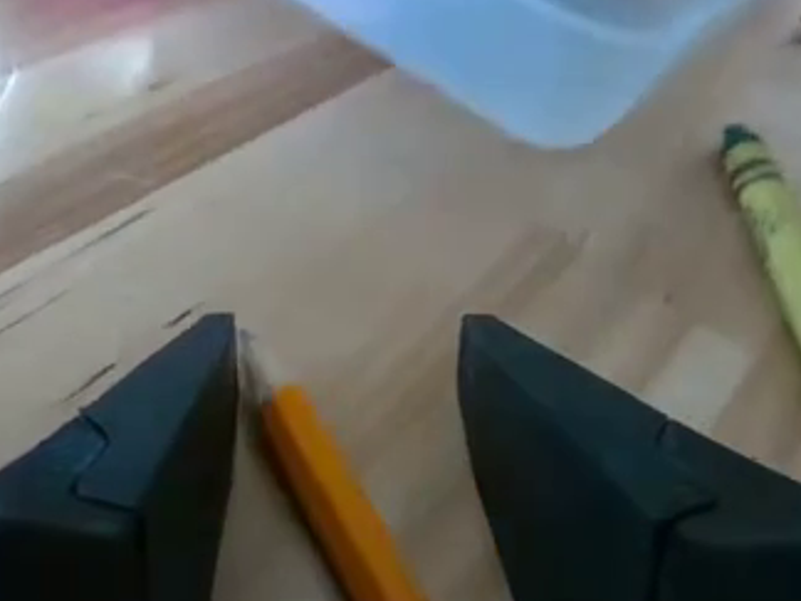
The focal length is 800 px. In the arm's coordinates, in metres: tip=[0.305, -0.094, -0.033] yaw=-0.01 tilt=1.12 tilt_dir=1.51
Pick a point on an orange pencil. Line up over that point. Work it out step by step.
Orange pencil: at (379, 560)
Where the gripper would land: (343, 405)
Gap right in the picture: about 0.002 m
Gap up in the picture: about -0.025 m
Picture right, in the arm's axes = (cos(yaw), sin(yaw)) = (cos(-0.01), sin(-0.01)) = (1.000, -0.010)
Picture up, in the arm's axes = (-sin(yaw), cos(yaw)) = (0.010, 1.000)
Move = gap right * picture right + gap up * picture up = 0.002 * (1.000, -0.010) + (-0.025) * (0.010, 1.000) = (0.002, -0.025) m
Target = tip + move = (0.305, -0.094) + (0.002, -0.025) = (0.307, -0.119) m
Length of the move = sqrt(0.002^2 + (-0.025)^2) = 0.025 m
Lined up before the move (within 0.02 m)? 0.025 >= 0.02, so no
